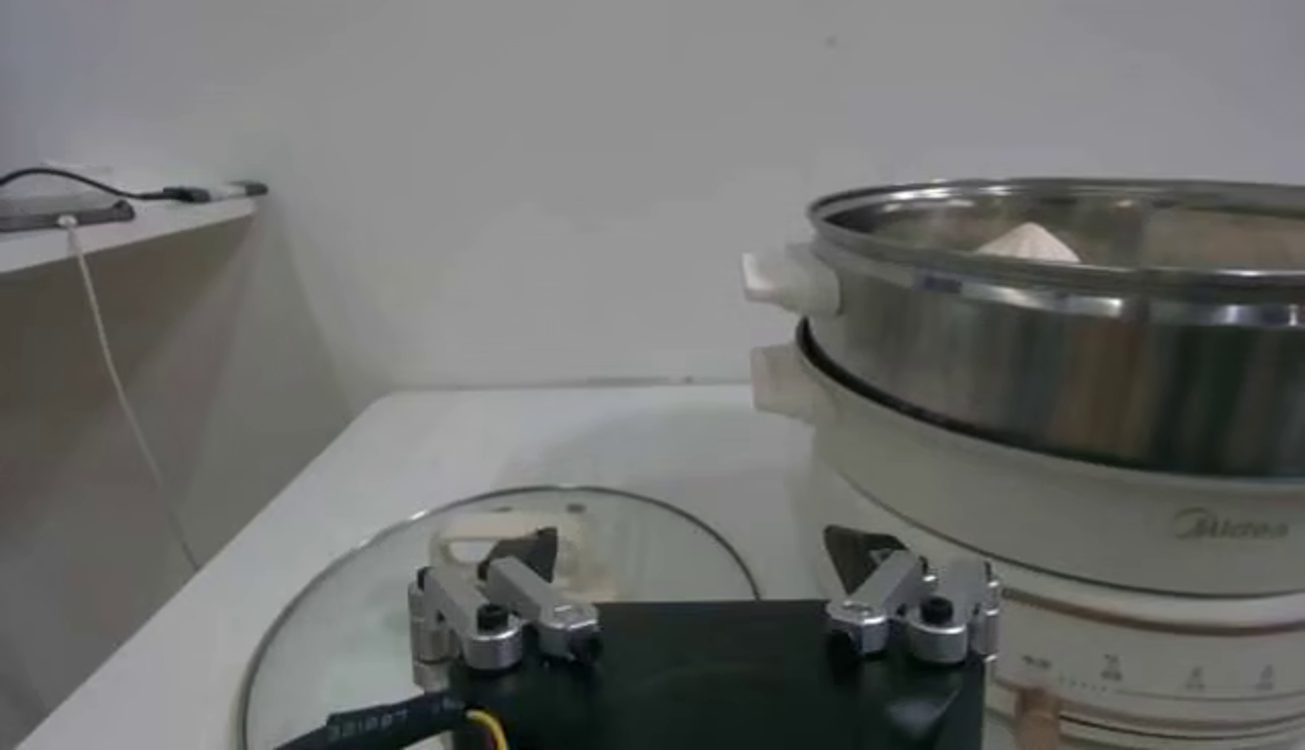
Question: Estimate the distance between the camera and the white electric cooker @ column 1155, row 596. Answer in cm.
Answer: 26.3 centimetres

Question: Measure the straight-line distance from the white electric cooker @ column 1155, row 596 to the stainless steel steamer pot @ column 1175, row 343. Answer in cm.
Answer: 10.9 centimetres

